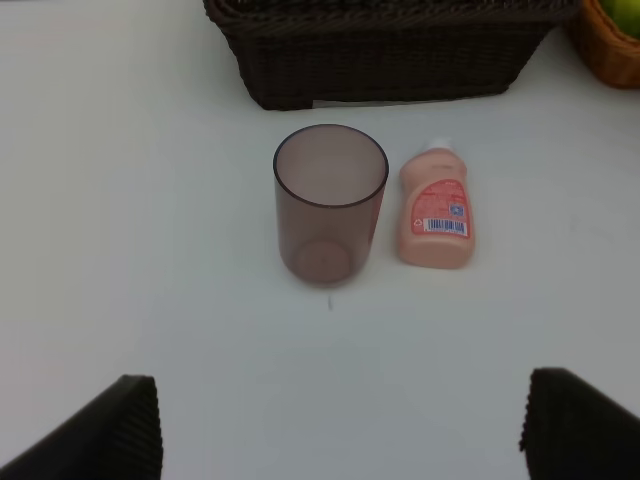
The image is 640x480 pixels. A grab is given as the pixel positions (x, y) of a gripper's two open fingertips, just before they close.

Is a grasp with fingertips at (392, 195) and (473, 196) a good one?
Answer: Yes

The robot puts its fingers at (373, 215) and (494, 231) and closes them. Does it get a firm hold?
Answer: No

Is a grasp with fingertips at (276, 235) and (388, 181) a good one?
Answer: Yes

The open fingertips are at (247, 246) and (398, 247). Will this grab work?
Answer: No

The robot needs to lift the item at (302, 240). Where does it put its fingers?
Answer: [[256, 197], [397, 209]]

